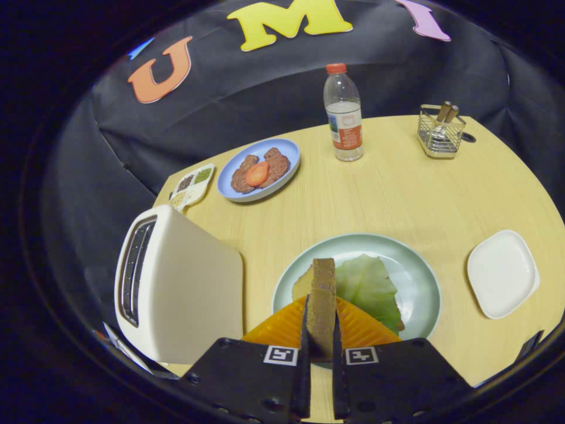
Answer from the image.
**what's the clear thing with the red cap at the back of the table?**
It's a plastic bottle with a label on it.

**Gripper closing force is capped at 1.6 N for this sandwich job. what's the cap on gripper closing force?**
The closing force is capped at 1.6 N.

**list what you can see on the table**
There's a toaster, a bottle, a blue plate of food, a green plate with a leaf on it, a white dish, a small wire basket and a small sectioned tray.

**Tell me if the leafy greens located at (368, 287) is nearer to the camera than 0.45 m.**
Yep

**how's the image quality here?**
Evenly lit, slightly soft, fisheye distortion with dark corners

